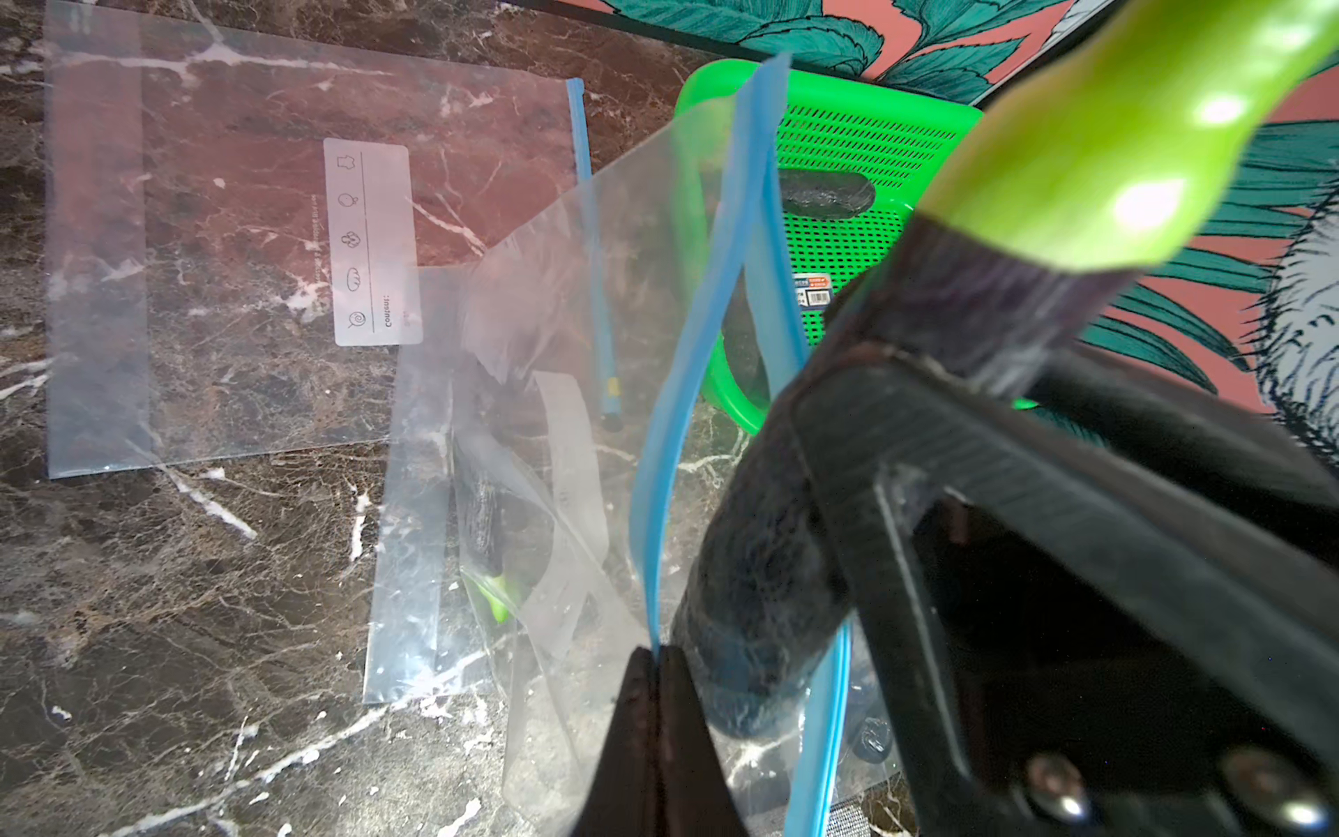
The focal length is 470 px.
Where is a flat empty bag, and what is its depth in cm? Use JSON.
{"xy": [253, 253], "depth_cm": 30.3}
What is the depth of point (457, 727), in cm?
30.5
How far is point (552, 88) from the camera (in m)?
0.397
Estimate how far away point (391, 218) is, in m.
0.336
